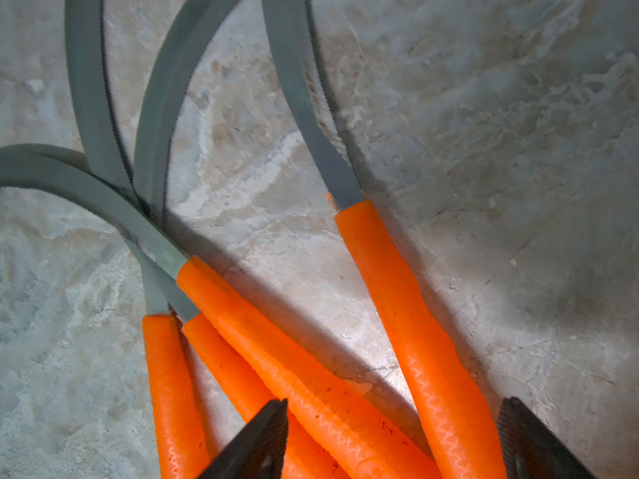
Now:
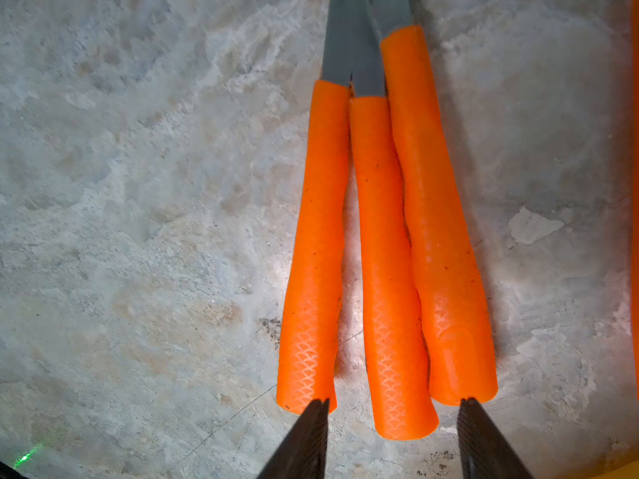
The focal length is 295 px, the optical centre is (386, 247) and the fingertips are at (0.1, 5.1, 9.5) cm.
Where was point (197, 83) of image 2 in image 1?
[68, 325]
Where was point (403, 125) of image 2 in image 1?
[226, 329]
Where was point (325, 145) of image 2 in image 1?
[164, 362]
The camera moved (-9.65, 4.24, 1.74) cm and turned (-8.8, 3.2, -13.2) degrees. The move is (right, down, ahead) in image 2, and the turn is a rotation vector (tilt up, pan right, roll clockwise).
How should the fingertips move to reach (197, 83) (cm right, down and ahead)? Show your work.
In image 1: (68, 325)
Lens distortion: small
Without the rotation = (68, 325) rotated by (8.8, -3.2, 13.2) degrees = (29, 202)
Parallax in x = 29 - 197 = -168 px
Pixels from centre = 29 - 386 = -357 px
Depth = (focal length × move right - pixels from centre × move ahead) / parallax = (295 × (-9.65) - (-357) × 1.74) / (-168) = (-2846.75 - (-621.18)) / (-168) = -2225.57 / (-168) = 13.2 cm
Right of the camera ≈ -8.5 cm
Down from the camera ≈ -6.8 cm
Offset = (right, down, depth) - fingertips = (-8.5, -6.8, 13.2) - (0.1, 5.1, 9.5) = (-8.6, -11.9, 3.7) cm
Would the fingertips close on that exact spot? no
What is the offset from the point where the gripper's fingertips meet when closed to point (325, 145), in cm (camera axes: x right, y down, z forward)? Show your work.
In image 1: (164, 362)
Lens distortion: small
Without the rotation = (164, 362) rotated by (8.8, -3.2, 13.2) degrees = (130, 262)
Parallax in x = 130 - 325 = -195 px
Pixels from centre = 130 - 386 = -256 px
Depth = (focal length × move right - pixels from centre × move ahead) / parallax = (295 × (-9.65) - (-256) × 1.74) / (-195) = (-2846.75 - (-445.44)) / (-195) = -2401.31 / (-195) = 12.3 cm
Right of the camera ≈ -2.6 cm
Down from the camera ≈ -4.0 cm
Offset = (right, down, depth) - fingertips = (-2.6, -4.0, 12.3) - (0.1, 5.1, 9.5) = (-2.7, -9.1, 2.8) cm
Would the fingertips close on that exact spot? no
